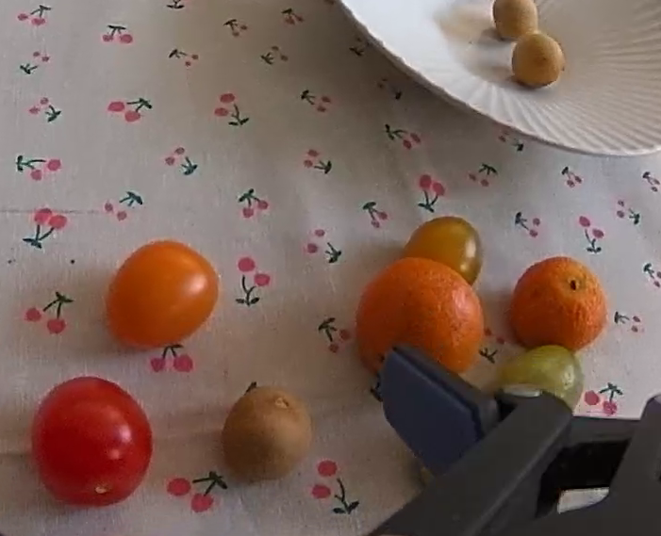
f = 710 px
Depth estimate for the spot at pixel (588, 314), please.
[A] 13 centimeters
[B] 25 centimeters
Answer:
[B]
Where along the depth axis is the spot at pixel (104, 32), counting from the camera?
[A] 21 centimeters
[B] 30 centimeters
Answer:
[B]
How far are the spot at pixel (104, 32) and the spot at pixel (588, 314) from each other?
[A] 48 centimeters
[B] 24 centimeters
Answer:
[B]
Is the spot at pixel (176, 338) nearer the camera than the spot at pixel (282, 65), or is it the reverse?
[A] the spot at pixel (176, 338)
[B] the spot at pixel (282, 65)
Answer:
[A]
